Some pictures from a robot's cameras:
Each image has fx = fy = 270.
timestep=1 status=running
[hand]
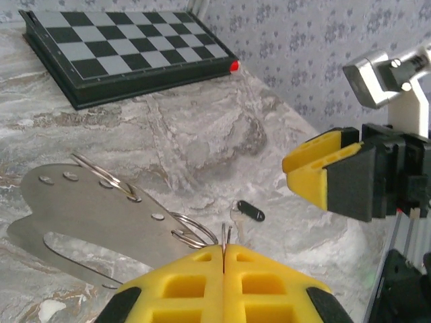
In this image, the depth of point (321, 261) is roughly 409 mm.
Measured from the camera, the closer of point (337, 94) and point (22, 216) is point (22, 216).
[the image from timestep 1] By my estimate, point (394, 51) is 538 mm from the camera.
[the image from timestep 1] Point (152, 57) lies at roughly 467 mm from the camera.
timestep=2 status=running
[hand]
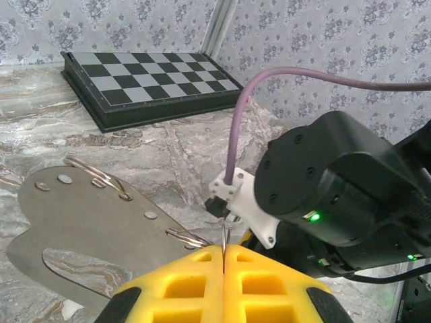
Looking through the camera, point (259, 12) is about 720 mm away.
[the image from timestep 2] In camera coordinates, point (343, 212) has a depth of 142 mm.
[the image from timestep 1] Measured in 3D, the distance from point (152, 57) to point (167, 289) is 467 mm.
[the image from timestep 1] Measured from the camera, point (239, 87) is 598 mm away.
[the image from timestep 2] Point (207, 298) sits 60 mm from the camera.
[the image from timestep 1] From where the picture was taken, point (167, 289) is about 68 mm away.
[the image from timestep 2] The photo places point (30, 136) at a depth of 376 mm.
